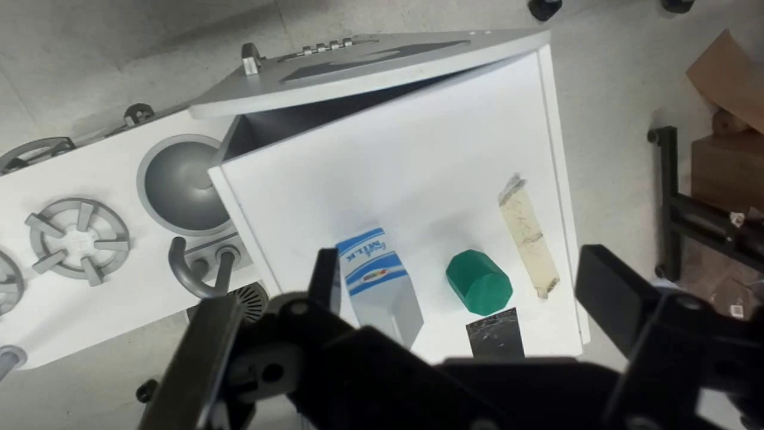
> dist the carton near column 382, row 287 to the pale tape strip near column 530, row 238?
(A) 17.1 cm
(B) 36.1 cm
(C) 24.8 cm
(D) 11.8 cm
A
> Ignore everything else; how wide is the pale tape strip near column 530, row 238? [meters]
0.026 m
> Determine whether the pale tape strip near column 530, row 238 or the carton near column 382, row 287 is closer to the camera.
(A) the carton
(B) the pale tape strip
A
